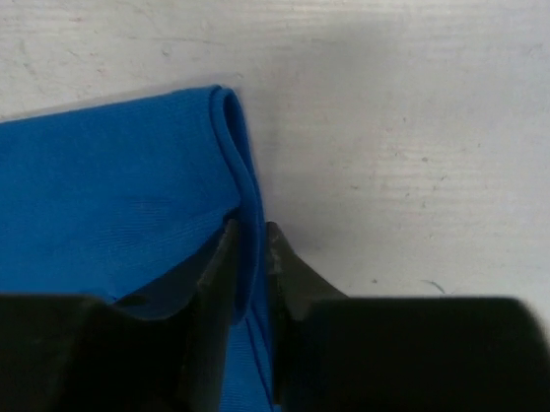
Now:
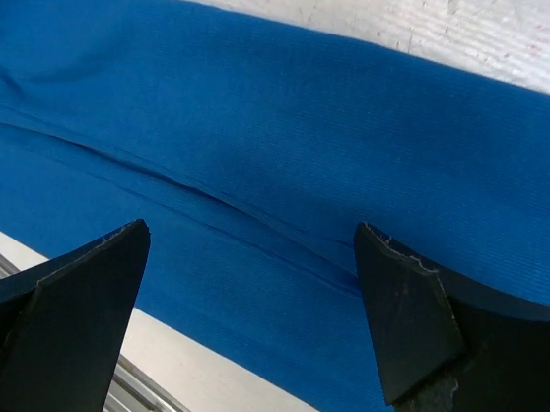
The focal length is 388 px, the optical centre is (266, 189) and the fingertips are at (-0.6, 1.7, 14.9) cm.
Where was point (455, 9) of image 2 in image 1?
[33, 70]
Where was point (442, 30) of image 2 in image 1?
[36, 89]
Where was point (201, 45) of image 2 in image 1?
out of view
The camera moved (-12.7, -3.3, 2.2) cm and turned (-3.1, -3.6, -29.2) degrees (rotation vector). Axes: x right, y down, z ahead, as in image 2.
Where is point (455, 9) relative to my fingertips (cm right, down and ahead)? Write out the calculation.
Match in image 1: (33, 70)
Lens distortion: small
Without the rotation = (33, 70) rotated by (3.1, 3.6, 29.2) degrees = (150, -42)
Parallax in x = 150 − 455 = -305 px
Pixels from centre = 150 − 266 = -116 px
Depth = (focal length × move right − pixels from centre × move ahead) / parallax = (388 × (-12.7) − (-116) × 2.2) / (-305) = (-4927.6 − (-255.2)) / (-305) = -4672.4 / (-305) = 15.3 cm
Right of the camera ≈ 7.6 cm
Down from the camera ≈ -7.2 cm
From the fingertips = (right, down, depth) − fingertips = (7.6, -7.2, 15.3) − (-0.6, 1.7, 14.9) = (8.2, -8.9, 0.4) cm
Between the fingers? no
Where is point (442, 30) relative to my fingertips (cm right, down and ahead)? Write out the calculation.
Match in image 1: (36, 89)
Lens distortion: small
Without the rotation = (36, 89) rotated by (3.1, 3.6, 29.2) degrees = (144, -23)
Parallax in x = 144 − 442 = -298 px
Pixels from centre = 144 − 266 = -122 px
Depth = (focal length × move right − pixels from centre × move ahead) / parallax = (388 × (-12.7) − (-122) × 2.2) / (-298) = (-4927.6 − (-268.4)) / (-298) = -4659.2 / (-298) = 15.6 cm
Right of the camera ≈ 7.2 cm
Down from the camera ≈ -6.5 cm
From the fingertips = (right, down, depth) − fingertips = (7.2, -6.5, 15.6) − (-0.6, 1.7, 14.9) = (7.8, -8.2, 0.7) cm
Between the fingers? no
